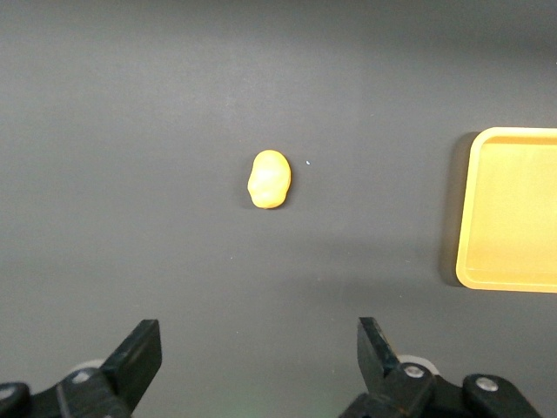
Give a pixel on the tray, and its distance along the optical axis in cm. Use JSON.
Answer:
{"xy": [513, 210], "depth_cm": 55.5}

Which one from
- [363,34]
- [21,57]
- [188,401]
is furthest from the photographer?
[188,401]

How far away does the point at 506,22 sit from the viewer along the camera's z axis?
0.510m

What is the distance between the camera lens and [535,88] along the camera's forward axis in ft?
1.720

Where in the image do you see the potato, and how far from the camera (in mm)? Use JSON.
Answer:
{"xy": [268, 179], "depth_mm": 530}

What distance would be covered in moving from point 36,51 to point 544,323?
0.992 metres

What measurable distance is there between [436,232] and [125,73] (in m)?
0.588

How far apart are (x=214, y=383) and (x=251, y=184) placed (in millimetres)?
405

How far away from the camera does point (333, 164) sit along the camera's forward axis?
0.566 m

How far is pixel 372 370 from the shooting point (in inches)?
4.99

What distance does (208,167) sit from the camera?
580mm

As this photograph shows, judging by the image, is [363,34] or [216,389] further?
[216,389]

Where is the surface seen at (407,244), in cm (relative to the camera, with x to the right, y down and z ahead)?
(21.9, 5.4, 58.2)

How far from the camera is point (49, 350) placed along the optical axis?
0.665m

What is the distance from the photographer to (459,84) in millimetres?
530

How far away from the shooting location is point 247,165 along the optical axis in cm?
57.5

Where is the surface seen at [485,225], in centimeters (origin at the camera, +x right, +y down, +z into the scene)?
(34.3, 2.2, 56.3)

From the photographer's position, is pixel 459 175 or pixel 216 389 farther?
pixel 216 389

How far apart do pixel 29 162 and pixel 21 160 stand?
1.5cm
